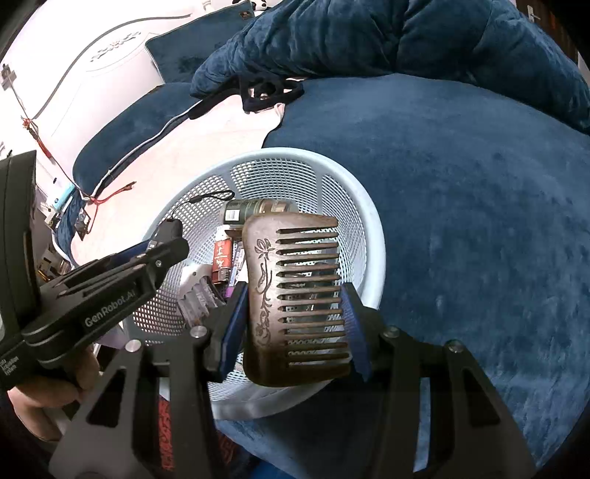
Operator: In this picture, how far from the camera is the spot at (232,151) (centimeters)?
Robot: That's 40.6 cm.
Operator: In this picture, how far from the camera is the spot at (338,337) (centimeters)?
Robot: That's 10.9 cm.
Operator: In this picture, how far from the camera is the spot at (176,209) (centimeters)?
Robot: That's 25.9 cm.
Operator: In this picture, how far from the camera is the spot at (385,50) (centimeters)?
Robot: That's 41.6 cm.
